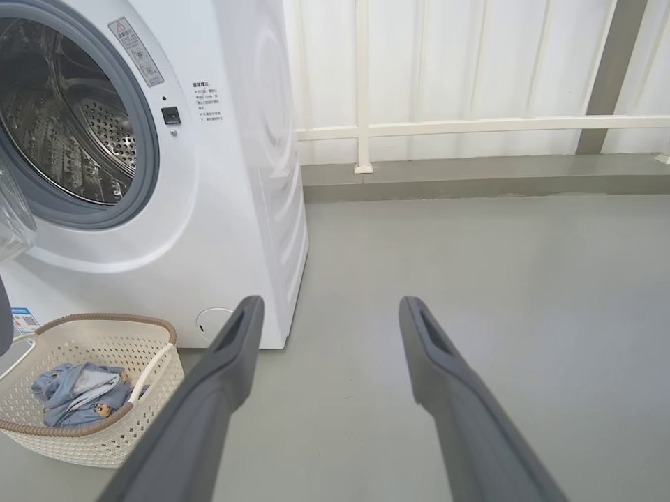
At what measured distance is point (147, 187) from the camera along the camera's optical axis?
0.503 m

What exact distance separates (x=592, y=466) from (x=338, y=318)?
475 mm

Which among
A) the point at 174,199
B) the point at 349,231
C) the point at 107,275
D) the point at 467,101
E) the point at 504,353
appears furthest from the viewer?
the point at 467,101

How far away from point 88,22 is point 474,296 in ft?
2.697

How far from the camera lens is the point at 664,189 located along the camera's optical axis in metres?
1.155

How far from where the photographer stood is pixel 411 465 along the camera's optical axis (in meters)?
0.496

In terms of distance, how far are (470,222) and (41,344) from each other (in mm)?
1099

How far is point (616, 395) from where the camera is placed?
566mm

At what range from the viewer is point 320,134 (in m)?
1.260

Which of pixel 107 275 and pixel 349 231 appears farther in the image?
pixel 349 231

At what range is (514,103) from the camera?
1209 mm

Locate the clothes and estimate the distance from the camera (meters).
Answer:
[79, 394], 0.511 meters

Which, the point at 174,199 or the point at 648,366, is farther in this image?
the point at 648,366

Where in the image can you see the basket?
(83,433)

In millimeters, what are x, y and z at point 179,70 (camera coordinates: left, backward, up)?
(184, -398, 215)

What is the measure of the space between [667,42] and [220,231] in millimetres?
1437

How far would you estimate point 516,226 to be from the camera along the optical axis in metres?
1.045

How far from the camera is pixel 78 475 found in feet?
1.624

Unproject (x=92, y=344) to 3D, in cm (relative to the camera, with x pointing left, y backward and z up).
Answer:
(46.1, -63.0, -17.7)
